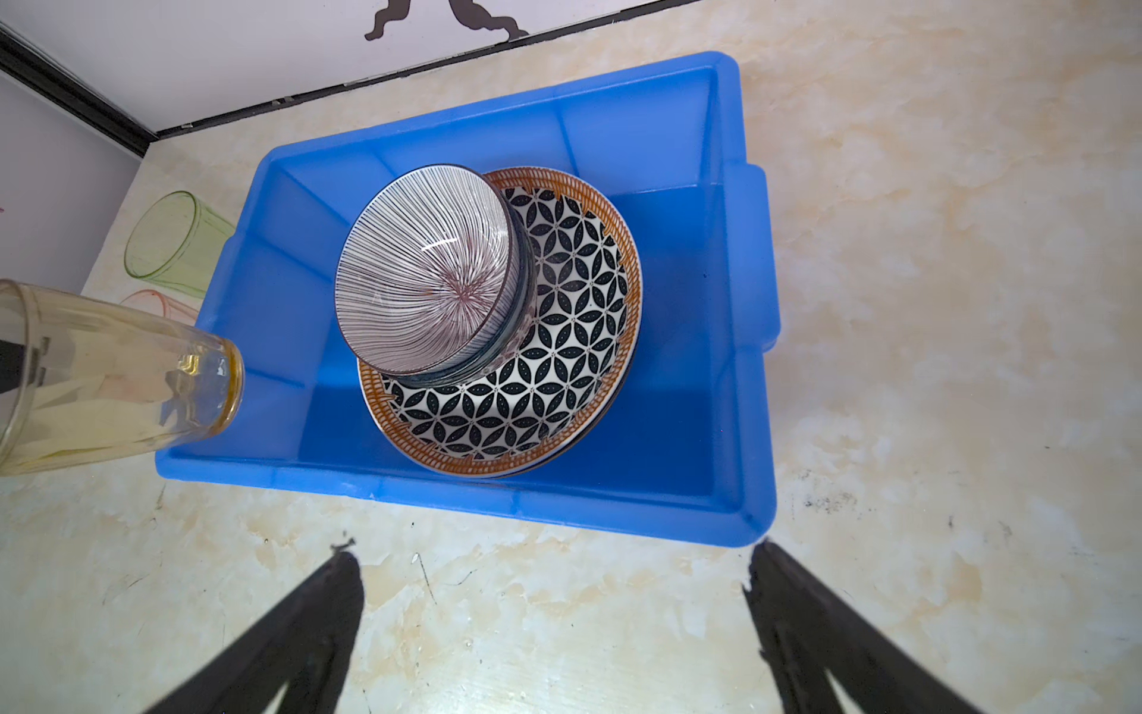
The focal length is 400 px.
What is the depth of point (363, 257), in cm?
24.2
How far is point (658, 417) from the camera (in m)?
0.264
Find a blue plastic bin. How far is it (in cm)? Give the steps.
Location: (668, 472)
Opposite edges: (462, 510), (513, 95)
Size in the image = √((513 − 462)² + (510 − 95)²) = 418 px
Real size ≈ 23.7 cm
Distance from the camera = focal length × real size ÷ size in the image = 400 × 23.7 ÷ 418 = 22.7 cm
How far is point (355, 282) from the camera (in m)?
0.239
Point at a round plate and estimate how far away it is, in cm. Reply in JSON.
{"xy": [493, 425], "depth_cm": 26.3}
